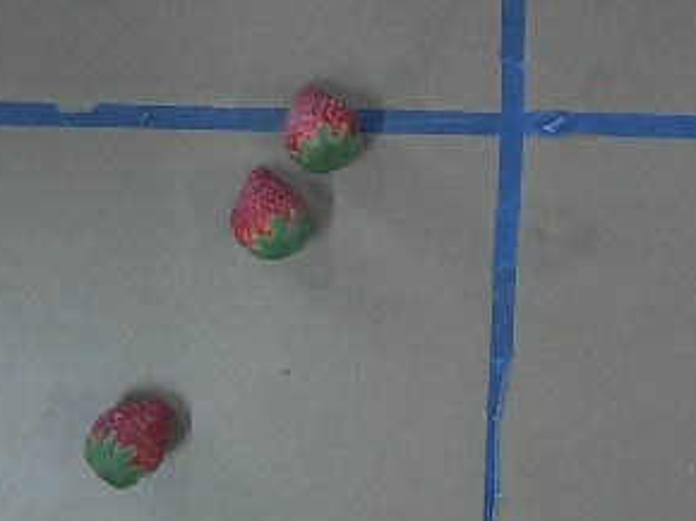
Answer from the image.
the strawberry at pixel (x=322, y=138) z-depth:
17.2 inches
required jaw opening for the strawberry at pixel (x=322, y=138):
1.2 inches
